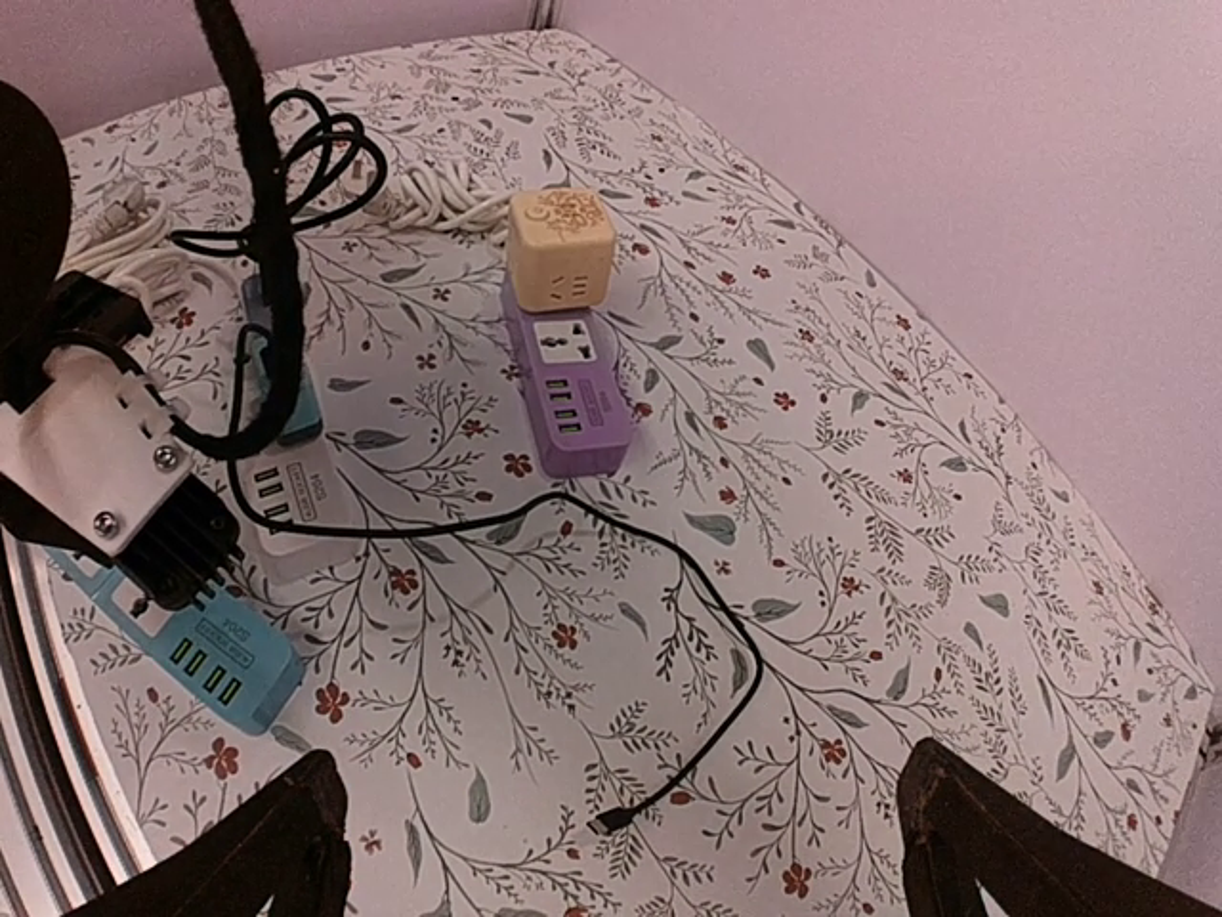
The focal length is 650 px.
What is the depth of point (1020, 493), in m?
0.474
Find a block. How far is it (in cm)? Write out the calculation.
Position in the image: (562, 234)
Edge pixels: (508, 251), (613, 251)
Apparent size = 613 - 508 = 105 px
True size ≈ 6.2 cm
Distance from the camera = focal length · true size / apparent size = 650 · 6.2 / 105 = 38.4 cm
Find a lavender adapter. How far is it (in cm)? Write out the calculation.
Position in the image: (562, 352)
Edge pixels: (524, 384), (613, 361)
Apparent size = √((613 - 524)² + (384 - 361)²) = 92 px
True size ≈ 5.6 cm
Distance from the camera = focal length · true size / apparent size = 650 · 5.6 / 92 = 39.6 cm
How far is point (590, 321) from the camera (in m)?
0.408
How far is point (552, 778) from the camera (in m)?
0.284
